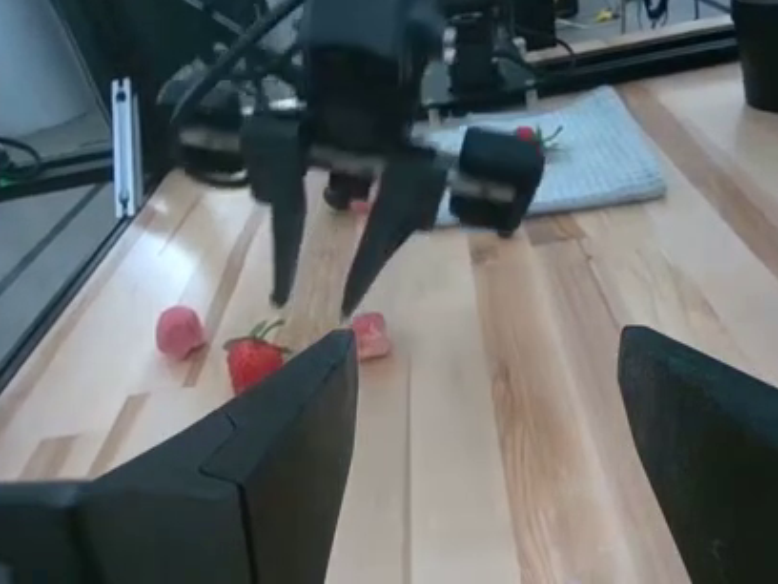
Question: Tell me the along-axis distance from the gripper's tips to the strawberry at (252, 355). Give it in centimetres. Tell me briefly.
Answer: Looking down the gripper's axis, the fingertips are behind the strawberry at (252, 355) by 20.8 centimetres.

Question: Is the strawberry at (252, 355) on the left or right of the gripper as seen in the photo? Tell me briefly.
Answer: For alignment with the strawberry at (252, 355), the direction of travel is left.

